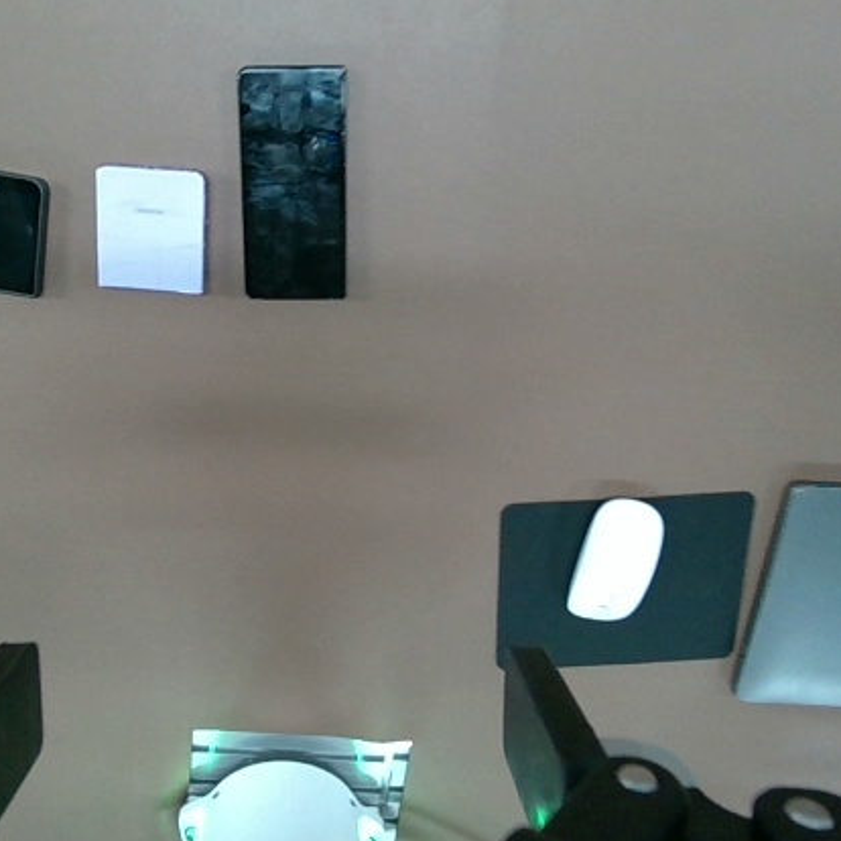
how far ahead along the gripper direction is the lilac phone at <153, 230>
39.6 centimeters or so.
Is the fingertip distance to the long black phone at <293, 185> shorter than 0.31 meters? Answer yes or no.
no
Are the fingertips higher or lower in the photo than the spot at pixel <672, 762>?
In the photo, the fingertips appear higher than the spot at pixel <672, 762>.
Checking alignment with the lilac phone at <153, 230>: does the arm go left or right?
The answer is left.
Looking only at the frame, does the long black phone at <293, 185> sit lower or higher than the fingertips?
The long black phone at <293, 185> is higher in the frame.
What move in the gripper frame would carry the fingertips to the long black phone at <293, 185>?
It's 1.1 centimeters left, 15.2 centimeters up and 38.9 centimeters forward in the gripper's frame.
